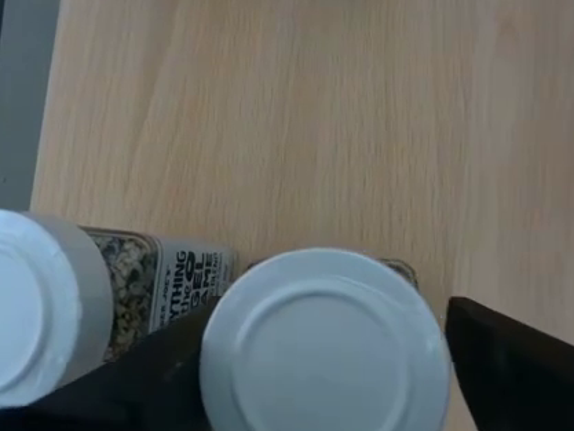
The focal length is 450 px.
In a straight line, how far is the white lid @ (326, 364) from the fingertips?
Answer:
About 3.4 centimeters.
